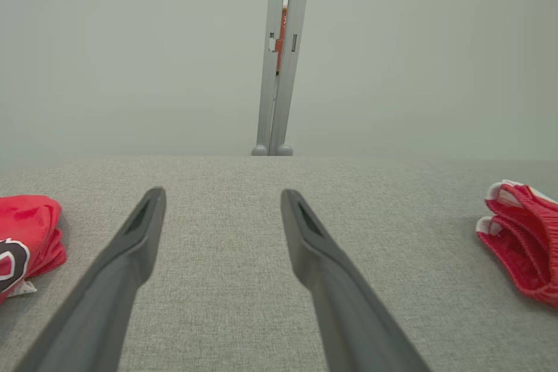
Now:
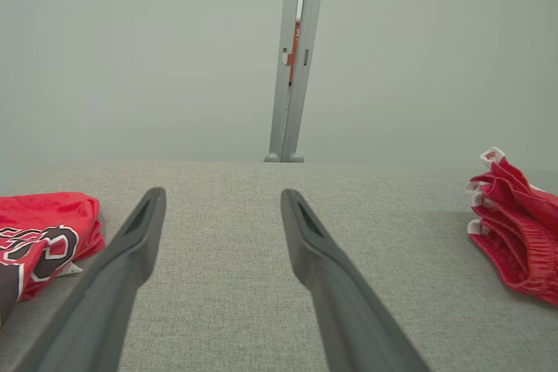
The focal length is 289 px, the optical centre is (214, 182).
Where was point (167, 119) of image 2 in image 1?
[148, 110]
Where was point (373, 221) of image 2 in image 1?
[369, 222]
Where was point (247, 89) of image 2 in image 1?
[232, 77]
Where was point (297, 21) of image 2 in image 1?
[284, 8]
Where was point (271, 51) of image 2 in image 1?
[256, 37]
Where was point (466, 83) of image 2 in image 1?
[458, 70]
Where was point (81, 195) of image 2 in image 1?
[42, 199]
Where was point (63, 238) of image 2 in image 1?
[8, 255]
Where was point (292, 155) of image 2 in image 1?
[281, 147]
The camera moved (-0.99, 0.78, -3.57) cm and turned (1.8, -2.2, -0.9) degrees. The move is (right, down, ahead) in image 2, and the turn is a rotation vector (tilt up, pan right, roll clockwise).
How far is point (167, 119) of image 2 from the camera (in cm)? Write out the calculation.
Same point in image 1: (148, 110)
Lens distortion: small
Without the rotation = (148, 110) rotated by (-1.8, 2.2, 0.9) degrees = (161, 119)
Parallax in x = 161 − 167 = -6 px, too small to triangulate
Estimated depth ≈ 74.0 cm
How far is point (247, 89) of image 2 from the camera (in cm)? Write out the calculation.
Same point in image 1: (232, 77)
Lens distortion: small
Without the rotation = (232, 77) rotated by (-1.8, 2.2, 0.9) degrees = (244, 87)
Parallax in x = 244 − 247 = -3 px, too small to triangulate
Estimated depth ≈ 70.4 cm
